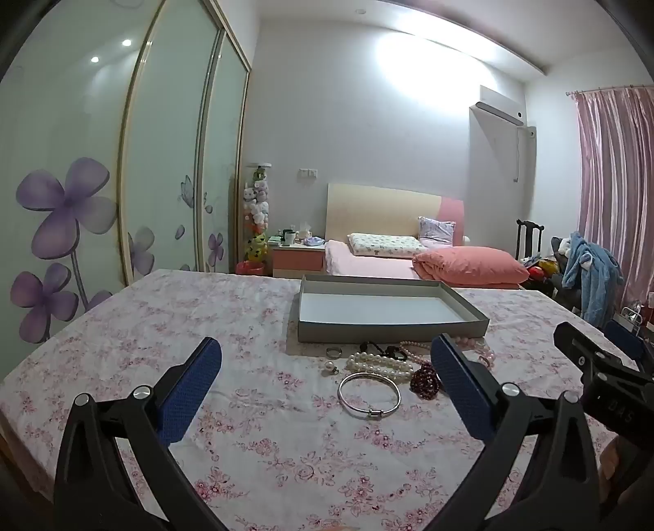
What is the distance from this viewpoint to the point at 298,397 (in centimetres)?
24.8

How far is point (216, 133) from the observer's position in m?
1.62

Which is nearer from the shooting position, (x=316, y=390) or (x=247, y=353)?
(x=316, y=390)

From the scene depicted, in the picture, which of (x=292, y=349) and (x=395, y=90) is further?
(x=395, y=90)

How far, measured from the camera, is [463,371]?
7.6cm

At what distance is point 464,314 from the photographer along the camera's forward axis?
0.45m

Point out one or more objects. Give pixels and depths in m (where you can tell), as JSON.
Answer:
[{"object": "grey tray", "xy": [392, 326], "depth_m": 0.350}, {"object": "silver bangle", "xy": [368, 395]}, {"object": "pearl bracelet", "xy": [379, 363]}, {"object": "floral tablecloth", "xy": [122, 326], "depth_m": 0.308}]

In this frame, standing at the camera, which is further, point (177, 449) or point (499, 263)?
point (499, 263)

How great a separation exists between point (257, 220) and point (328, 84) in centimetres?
157.7

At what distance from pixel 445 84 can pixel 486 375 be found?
321.3 cm

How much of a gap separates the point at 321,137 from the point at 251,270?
4.723ft

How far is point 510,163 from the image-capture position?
2383 millimetres

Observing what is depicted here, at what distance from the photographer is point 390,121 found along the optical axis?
223.4 cm

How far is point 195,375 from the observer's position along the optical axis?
79 mm

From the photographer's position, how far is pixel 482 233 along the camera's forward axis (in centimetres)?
258.4

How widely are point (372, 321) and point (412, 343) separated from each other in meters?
0.09

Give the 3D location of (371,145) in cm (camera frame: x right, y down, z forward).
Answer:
(45.2, -119.8, 229.8)

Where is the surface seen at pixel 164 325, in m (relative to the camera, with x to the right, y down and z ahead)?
(-0.263, 0.098, 0.342)
